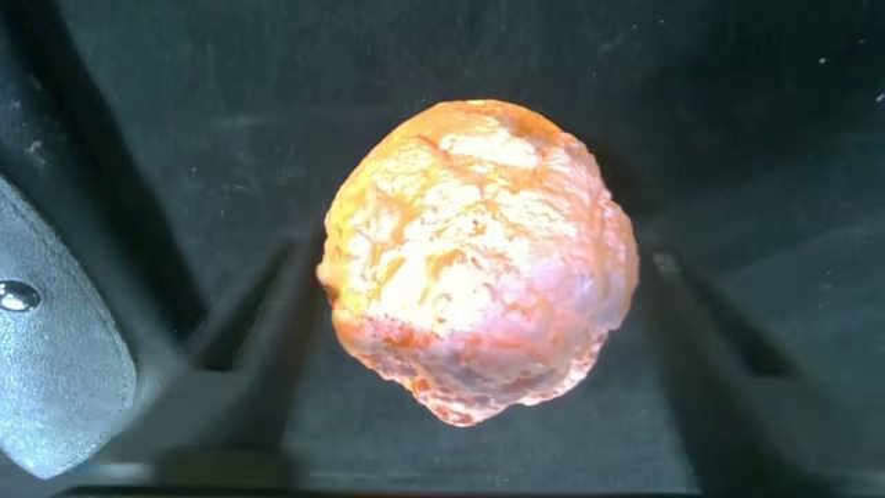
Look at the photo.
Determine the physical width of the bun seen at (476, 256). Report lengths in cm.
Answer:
Width-wise, the bun seen at (476, 256) comes in at 6.9 cm.
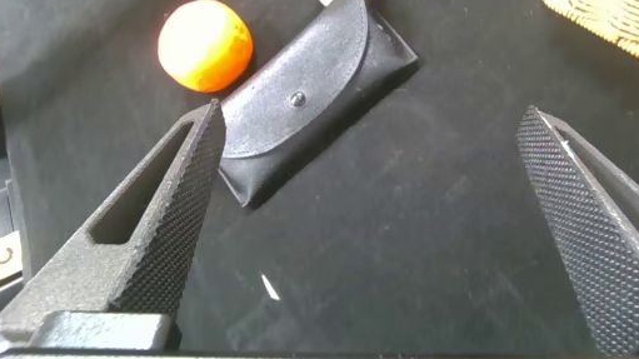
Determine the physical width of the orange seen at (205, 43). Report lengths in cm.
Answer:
Width-wise, the orange seen at (205, 43) comes in at 7.4 cm.
